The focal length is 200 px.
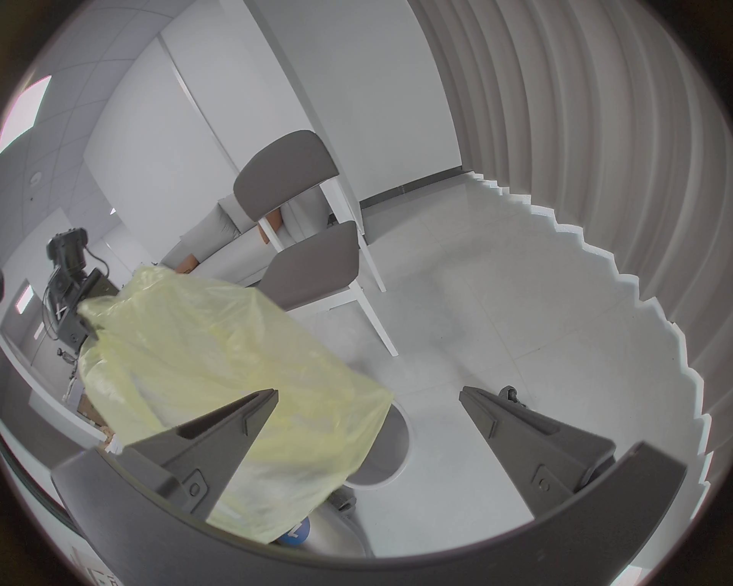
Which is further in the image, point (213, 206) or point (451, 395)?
point (213, 206)

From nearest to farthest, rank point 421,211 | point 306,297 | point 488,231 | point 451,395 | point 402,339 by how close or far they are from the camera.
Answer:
point 306,297 < point 451,395 < point 402,339 < point 488,231 < point 421,211

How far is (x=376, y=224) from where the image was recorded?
61.98 inches

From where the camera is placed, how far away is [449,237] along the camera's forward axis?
111.4 cm

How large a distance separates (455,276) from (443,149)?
57.86 inches

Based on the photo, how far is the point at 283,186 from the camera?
621 millimetres

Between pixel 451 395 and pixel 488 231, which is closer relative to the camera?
pixel 451 395

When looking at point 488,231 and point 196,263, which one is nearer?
point 488,231

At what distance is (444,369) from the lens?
644 millimetres

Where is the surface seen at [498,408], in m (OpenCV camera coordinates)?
(0.054, 0.047, 0.064)

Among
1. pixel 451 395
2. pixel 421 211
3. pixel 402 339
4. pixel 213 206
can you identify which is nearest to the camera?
pixel 451 395

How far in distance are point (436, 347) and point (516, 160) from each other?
1308mm

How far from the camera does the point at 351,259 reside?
506 mm

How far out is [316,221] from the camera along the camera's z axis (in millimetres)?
1272

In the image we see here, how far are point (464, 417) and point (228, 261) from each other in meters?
1.726

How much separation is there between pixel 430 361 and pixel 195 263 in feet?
7.750

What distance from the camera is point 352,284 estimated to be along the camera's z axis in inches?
19.53

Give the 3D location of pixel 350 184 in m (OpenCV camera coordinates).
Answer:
(-0.142, -1.052, 1.769)

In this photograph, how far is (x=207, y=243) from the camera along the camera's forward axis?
1617 millimetres

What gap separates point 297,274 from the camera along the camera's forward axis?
572 mm

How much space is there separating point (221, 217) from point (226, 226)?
95 mm

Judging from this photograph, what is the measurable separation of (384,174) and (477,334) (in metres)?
1.675

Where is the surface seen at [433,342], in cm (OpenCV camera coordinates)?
(26.3, 18.7, 73.3)
